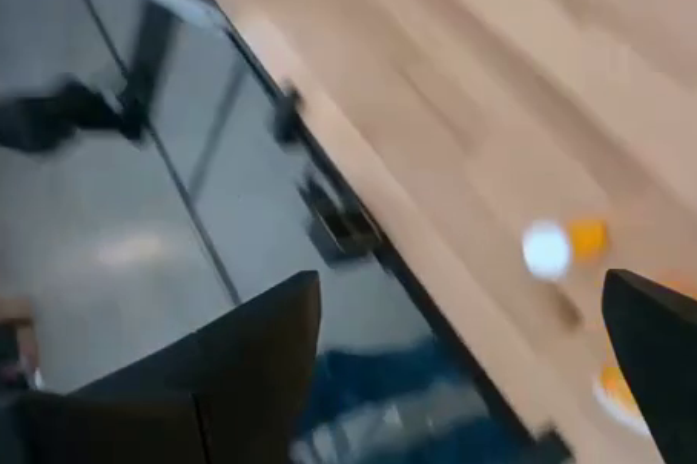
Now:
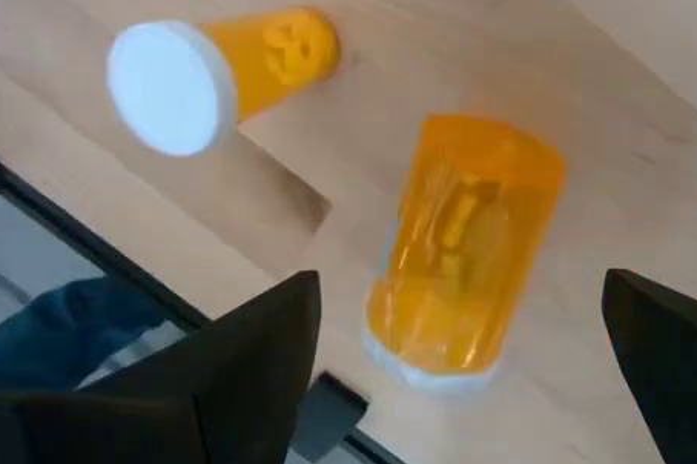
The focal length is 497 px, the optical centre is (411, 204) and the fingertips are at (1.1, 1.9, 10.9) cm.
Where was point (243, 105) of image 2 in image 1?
[574, 259]
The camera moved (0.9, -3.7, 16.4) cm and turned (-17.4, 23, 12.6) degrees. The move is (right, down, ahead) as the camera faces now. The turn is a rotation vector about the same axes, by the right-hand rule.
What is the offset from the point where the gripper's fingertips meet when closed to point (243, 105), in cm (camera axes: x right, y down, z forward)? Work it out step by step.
Same point in image 1: (574, 259)
Lens distortion: small
Without the rotation = (574, 259) rotated by (17.4, -23, -12.6) degrees = (361, 92)
Parallax in x = 361 − 243 = 118 px
Pixels from centre = 361 − 411 = -50 px
Depth = (focal length × move right − pixels from centre × move ahead) / parallax = (497 × 0.9 − (-50) × 16.4) / 118 = (447.3 − (-820)) / 118 = 1267.3 / 118 = 10.7 cm
Right of the camera = (x − centre x) × depth / focal length = (243 − 411) × 10.7 / 497 = -3.6 cm
Down from the camera = (y − centre y) × depth / focal length = (105 − 204) × 10.7 / 497 = -2.1 cm
Offset = (right, down, depth) − fingertips = (-3.6, -2.1, 10.7) − (1.1, 1.9, 10.9) = (-4.7, -4.0, -0.2) cm
Would the fingertips close on that exact spot? no
